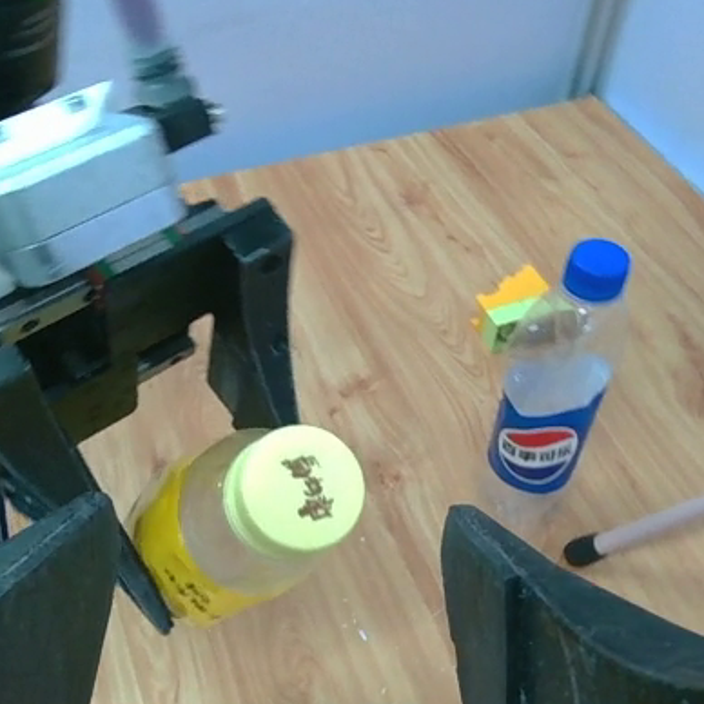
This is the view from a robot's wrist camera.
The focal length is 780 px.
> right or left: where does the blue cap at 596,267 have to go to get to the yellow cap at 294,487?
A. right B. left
B
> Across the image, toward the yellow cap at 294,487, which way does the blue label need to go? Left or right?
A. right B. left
B
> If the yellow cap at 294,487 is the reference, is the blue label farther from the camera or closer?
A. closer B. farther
B
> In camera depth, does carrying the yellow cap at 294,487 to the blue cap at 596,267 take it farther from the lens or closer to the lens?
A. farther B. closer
A
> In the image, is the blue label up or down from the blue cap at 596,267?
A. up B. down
B
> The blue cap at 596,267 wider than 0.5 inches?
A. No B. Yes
B
